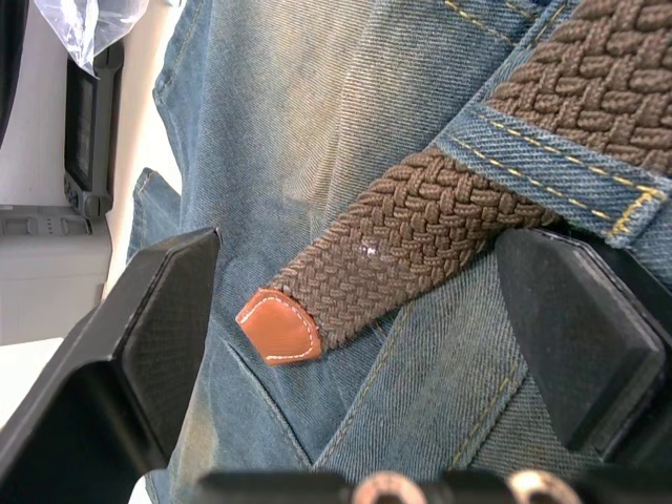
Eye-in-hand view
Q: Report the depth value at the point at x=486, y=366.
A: 9.9 cm
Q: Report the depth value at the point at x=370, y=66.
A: 11.2 cm
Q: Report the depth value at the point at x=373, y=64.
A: 11.1 cm
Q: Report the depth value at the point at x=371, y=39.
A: 11.2 cm
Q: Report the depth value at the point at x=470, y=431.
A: 10.2 cm
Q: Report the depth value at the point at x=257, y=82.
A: 17.4 cm
